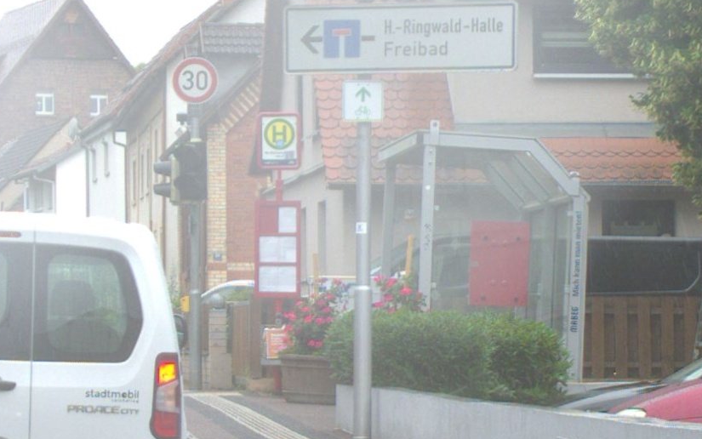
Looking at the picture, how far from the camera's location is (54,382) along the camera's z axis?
13.0m

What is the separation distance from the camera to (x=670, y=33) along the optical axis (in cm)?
2576

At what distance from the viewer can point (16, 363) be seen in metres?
13.0

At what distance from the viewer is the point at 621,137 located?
122 ft

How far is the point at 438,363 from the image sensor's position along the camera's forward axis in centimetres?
2240

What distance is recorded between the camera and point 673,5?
2631 cm

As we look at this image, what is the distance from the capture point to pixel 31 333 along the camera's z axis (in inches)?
513
